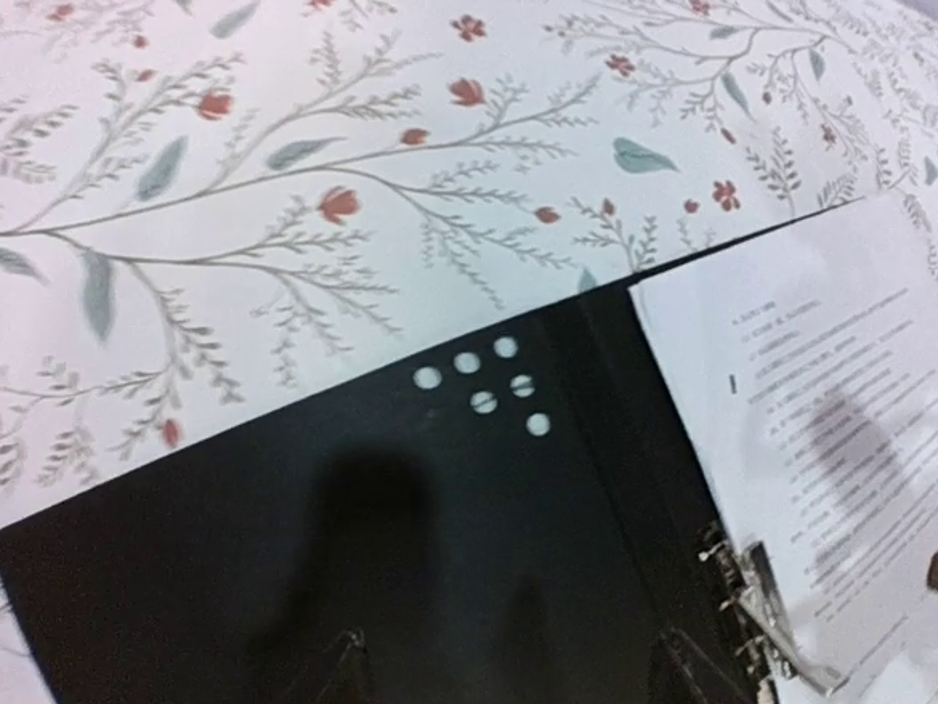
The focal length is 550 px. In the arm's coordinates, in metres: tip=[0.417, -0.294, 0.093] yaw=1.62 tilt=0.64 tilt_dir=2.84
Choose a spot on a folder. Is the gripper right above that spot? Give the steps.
Folder: pixel (321, 578)
Where the gripper would land: (446, 572)
Offset right in the picture ≈ -0.043 m
Offset up in the picture ≈ -0.002 m
Picture right, in the arm's axes = (cos(yaw), sin(yaw)) = (cos(1.62), sin(1.62)) = (-0.049, 0.999)
Picture up, in the arm's axes = (-sin(yaw), cos(yaw)) = (-0.999, -0.049)
Move = offset right × picture right + offset up × picture up = -0.043 × (-0.049, 0.999) + (-0.002) × (-0.999, -0.049) = (0.004, -0.043) m
New position = tip + move = (0.417, -0.294) + (0.004, -0.043) = (0.421, -0.337) m
Distance to move = √(0.004² + (-0.043)²) = 0.043 m
Lined up (within 0.02 m)? 0.043 ≥ 0.02, so no
